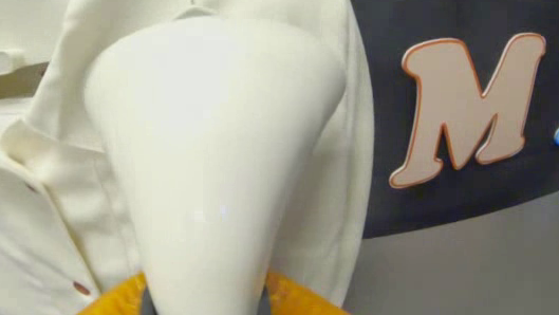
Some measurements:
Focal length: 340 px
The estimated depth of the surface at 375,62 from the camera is 48 centimeters.
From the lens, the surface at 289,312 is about 11 centimeters away.
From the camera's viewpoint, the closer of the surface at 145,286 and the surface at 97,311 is the surface at 97,311.
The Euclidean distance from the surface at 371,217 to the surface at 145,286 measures 56 centimeters.
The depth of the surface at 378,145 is 54 centimeters.
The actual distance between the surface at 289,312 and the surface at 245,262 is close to 3 centimeters.
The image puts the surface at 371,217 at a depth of 62 centimeters.
